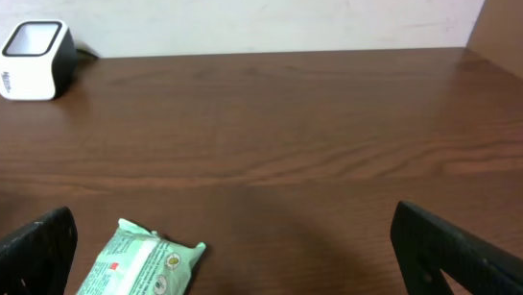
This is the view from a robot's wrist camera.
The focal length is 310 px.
Q1. how much to move the arm left or right and up or down so it lines up with the snack bag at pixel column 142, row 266
1: left by 2 in, up by 4 in
2: right by 2 in, down by 4 in
3: right by 2 in, up by 4 in
4: left by 2 in, down by 4 in
A1. 4

Q2. Question for the scene: gripper goes 2.3 in ahead in its facing direction — is the snack bag still beyond it?
1: Yes
2: No
A2. 1

